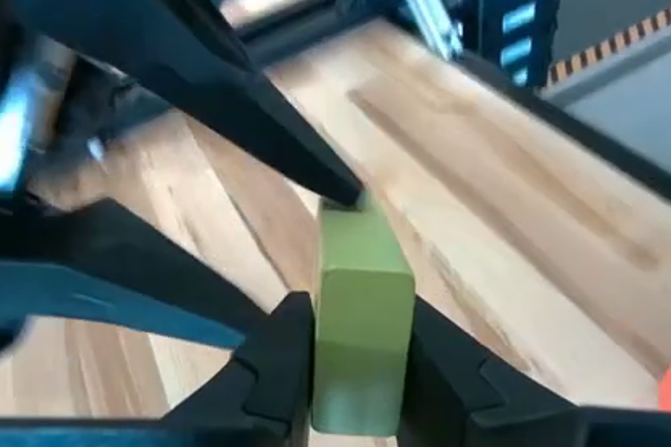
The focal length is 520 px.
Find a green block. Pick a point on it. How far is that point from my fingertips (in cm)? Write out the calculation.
Where the fingertips would meet: at (349, 318), depth ≈ 11.0 cm
Green block: at (358, 321), depth ≈ 8.1 cm
Forward = object depth - fingertip depth = 8.1 - 11.0 = -2.9 cm
Right of the fingertips ≈ -0.1 cm
Down from the fingertips ≈ -0.4 cm
Total distance = √(forward² + right² + down²) = √((-2.9)² + (-0.1)² + (-0.4)²) = 2.9 cm
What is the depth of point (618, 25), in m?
1.97
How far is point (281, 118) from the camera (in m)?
0.12
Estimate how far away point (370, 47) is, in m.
0.49
